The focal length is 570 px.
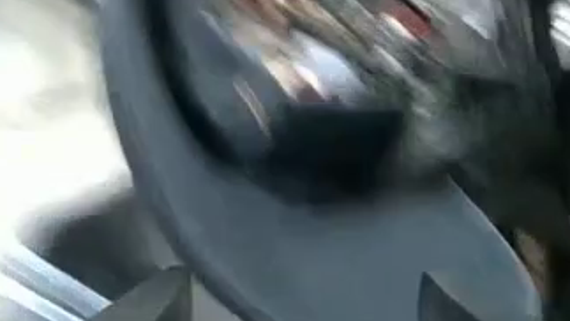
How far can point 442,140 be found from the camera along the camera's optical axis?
21.8 centimetres

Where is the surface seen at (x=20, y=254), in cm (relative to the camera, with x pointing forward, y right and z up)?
(31.6, -15.1, -5.4)

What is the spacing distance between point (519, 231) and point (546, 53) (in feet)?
0.23

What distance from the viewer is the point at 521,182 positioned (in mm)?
226

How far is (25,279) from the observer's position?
299mm

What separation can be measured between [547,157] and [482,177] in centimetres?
2.7

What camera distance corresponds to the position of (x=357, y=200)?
19.5 cm

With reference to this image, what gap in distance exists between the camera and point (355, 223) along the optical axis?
0.19 meters

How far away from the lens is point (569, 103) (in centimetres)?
21.9

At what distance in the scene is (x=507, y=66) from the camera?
218 millimetres

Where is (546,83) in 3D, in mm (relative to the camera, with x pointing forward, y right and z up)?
(216, 96, 28)

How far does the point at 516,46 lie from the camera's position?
21.8 centimetres

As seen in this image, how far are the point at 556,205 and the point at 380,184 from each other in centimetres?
8.0

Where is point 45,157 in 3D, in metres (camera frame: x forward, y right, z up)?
(2.636, -1.124, 0.011)

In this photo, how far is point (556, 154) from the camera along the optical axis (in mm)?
223
